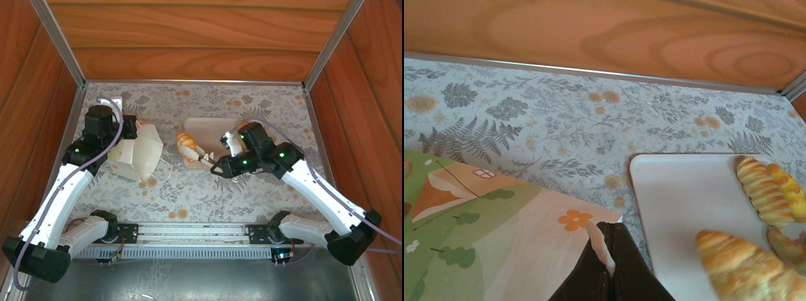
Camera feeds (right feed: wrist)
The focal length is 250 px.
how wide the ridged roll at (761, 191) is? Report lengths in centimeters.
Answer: around 6.1 centimeters
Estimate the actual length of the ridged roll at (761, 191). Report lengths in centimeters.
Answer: around 14.8 centimeters
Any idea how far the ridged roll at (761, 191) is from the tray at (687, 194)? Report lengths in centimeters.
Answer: around 14.7 centimeters
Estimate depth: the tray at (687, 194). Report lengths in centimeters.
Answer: around 45.8 centimeters
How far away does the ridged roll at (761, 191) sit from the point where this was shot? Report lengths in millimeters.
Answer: around 467 millimeters
